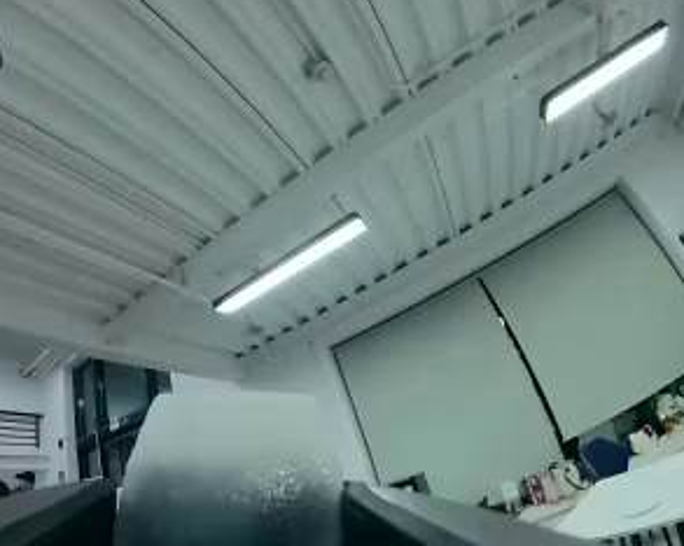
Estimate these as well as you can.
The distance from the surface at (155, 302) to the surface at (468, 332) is 3.21 metres.
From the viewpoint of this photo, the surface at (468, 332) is 3.91 metres away.
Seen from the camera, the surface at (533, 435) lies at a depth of 3.31 metres.
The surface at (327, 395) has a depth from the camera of 4.03 metres.
